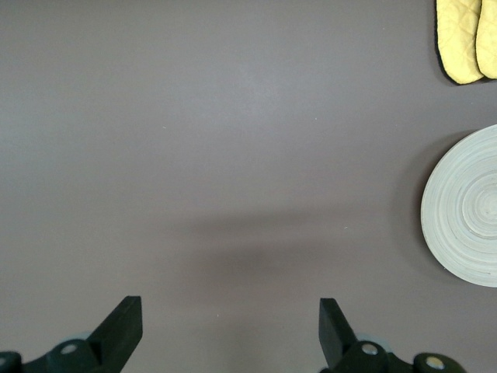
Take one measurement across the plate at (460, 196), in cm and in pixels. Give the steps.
Physical size ≈ 24.6 cm
Opposite edges: (458, 142), (458, 276)
Size in pixels = 276 − 142 = 134 px
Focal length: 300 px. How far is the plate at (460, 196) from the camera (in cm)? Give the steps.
Distance = focal length × physical size ÷ size in pixels = 300 × 24.6 ÷ 134 = 55.1 cm
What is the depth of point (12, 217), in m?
0.60
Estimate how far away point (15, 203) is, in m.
0.59
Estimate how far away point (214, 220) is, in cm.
58.0
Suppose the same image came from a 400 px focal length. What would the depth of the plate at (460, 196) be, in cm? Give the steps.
Distance = focal length × physical size ÷ size in pixels = 400 × 24.6 ÷ 134 = 73.4 cm
